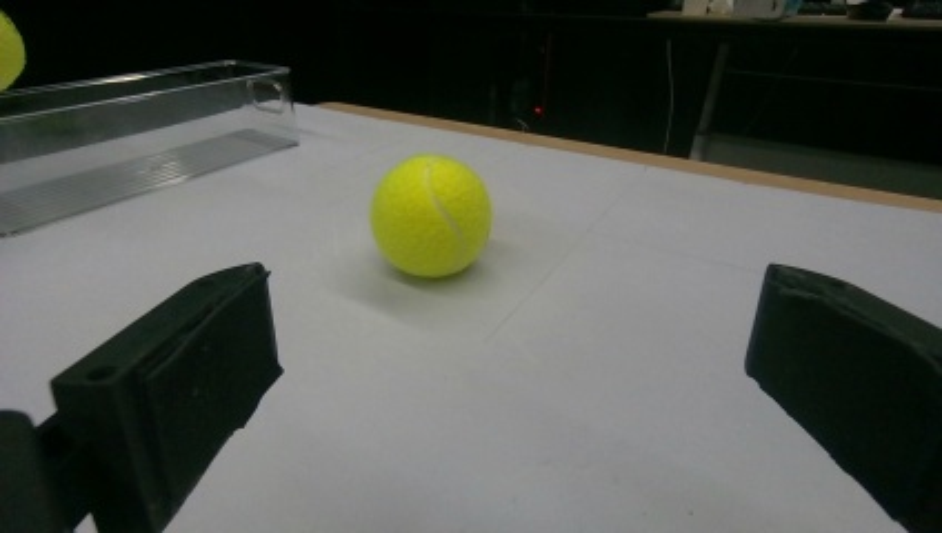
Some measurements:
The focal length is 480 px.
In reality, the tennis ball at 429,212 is 2.4 inches wide.
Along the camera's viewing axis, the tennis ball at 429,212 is 9.2 inches out.
